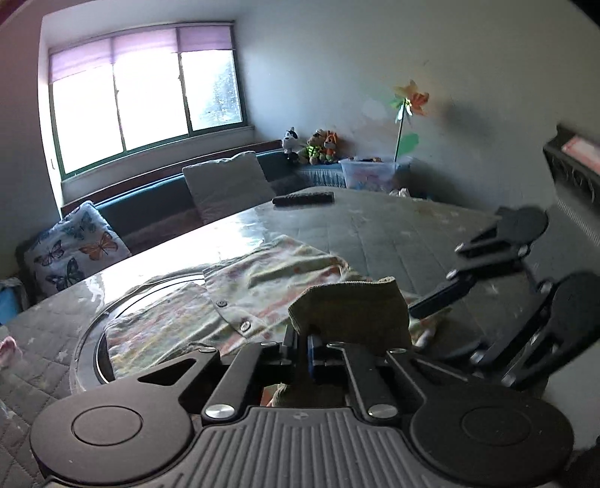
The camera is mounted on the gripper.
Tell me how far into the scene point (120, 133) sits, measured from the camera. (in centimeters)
I'd say 202.0 cm.
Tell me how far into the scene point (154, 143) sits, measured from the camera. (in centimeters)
I'd say 228.9 cm.
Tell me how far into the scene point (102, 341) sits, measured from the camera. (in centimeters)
I'd say 30.0 cm.
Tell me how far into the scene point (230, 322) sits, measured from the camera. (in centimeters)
I'd say 30.2 cm.
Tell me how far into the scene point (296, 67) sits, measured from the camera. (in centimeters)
I'd say 198.7 cm.
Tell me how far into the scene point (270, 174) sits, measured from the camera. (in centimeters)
I'd say 219.1 cm.
